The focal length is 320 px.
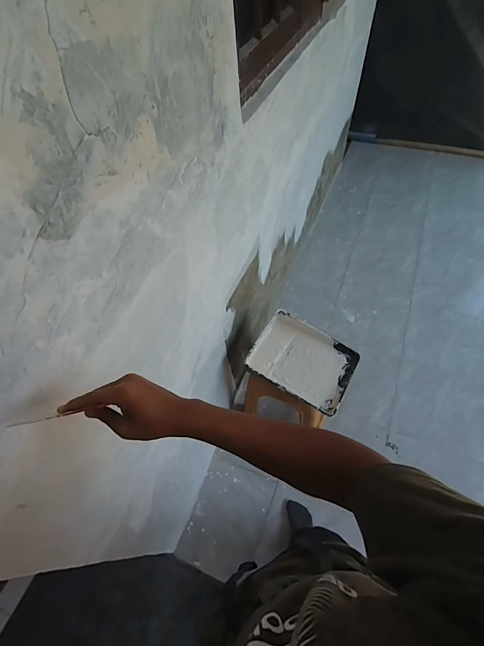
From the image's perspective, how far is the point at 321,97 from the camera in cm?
133.7

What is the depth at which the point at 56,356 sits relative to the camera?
17.05 inches

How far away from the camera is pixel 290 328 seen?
1222mm

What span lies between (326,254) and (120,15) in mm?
1733

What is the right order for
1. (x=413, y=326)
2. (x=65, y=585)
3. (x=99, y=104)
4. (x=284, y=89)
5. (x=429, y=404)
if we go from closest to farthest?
1. (x=99, y=104)
2. (x=284, y=89)
3. (x=65, y=585)
4. (x=429, y=404)
5. (x=413, y=326)

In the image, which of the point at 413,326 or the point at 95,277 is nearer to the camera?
the point at 95,277

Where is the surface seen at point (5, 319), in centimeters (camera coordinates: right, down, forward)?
(-25.7, -0.4, 35.2)

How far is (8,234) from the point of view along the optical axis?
327mm

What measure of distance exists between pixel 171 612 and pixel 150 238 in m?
1.413

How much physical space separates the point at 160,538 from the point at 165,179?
3.489 feet

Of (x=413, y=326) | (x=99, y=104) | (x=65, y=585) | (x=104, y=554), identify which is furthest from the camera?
(x=413, y=326)

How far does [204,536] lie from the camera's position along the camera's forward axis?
4.127 ft

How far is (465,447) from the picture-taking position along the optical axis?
1.384 meters

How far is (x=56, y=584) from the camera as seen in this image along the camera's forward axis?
1.228 meters

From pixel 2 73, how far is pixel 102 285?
0.833 feet

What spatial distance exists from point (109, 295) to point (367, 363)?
1.457m

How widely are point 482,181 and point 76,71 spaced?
2742 mm

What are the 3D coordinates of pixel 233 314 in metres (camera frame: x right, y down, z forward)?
(-0.030, -0.028, 1.132)

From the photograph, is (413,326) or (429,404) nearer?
(429,404)

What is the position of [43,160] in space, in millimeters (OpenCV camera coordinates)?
(-207, -170, 338)

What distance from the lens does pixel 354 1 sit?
4.347ft

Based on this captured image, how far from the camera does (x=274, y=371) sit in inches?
45.76

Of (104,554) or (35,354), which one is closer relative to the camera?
(35,354)
